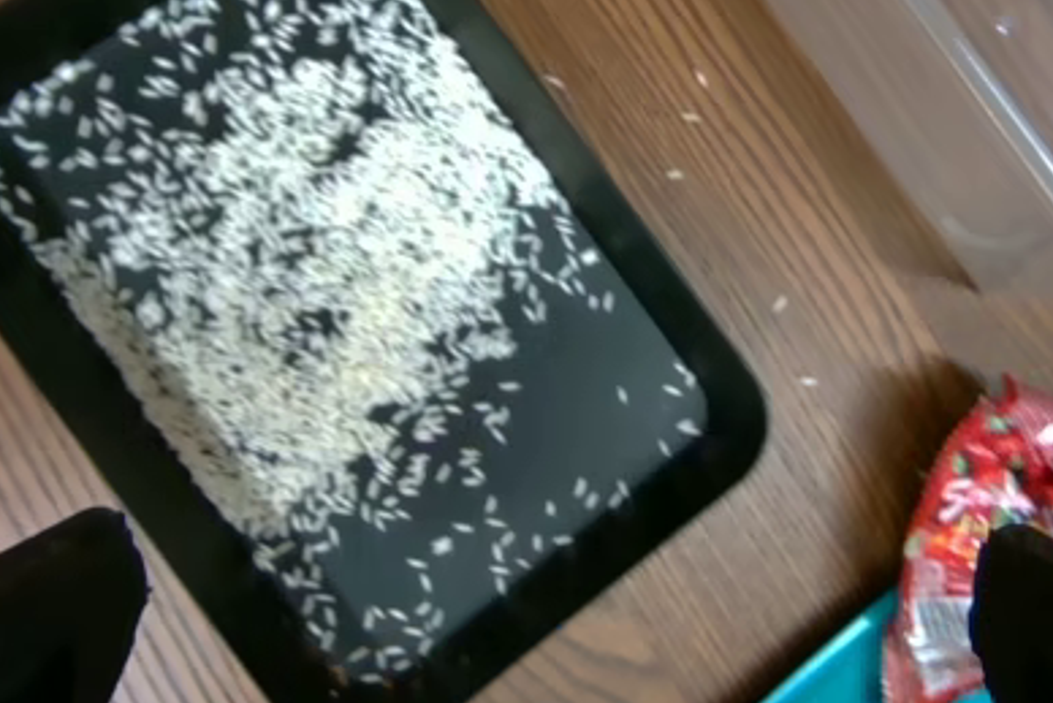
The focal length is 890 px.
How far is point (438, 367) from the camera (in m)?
0.323
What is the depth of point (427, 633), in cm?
31.5
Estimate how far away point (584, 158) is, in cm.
32.2
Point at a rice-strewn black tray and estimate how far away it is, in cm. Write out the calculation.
Pixel: (630, 443)
Edge pixels: (90, 452), (557, 111)
Size in pixels = sqrt((557 - 90)^2 + (452 - 111)^2) = 578 px
Real size ≈ 19.7 cm
Distance = focal length * real size / size in pixels = 890 * 19.7 / 578 = 30.3 cm
